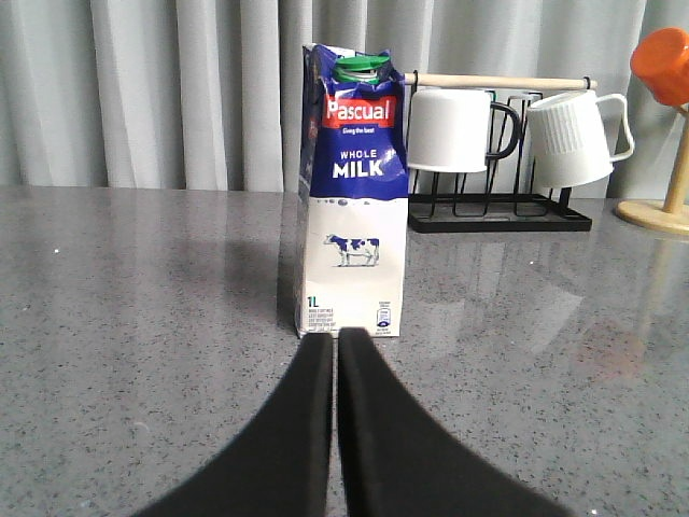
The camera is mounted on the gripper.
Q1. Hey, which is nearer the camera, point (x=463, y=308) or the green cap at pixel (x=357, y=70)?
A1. the green cap at pixel (x=357, y=70)

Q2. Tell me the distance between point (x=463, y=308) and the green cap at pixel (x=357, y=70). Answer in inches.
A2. 8.5 inches

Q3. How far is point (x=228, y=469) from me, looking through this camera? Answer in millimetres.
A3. 67 millimetres

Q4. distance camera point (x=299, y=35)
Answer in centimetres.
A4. 70.8 centimetres

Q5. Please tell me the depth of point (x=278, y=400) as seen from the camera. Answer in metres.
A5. 0.086 metres

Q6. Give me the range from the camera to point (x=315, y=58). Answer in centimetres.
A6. 34.8 centimetres

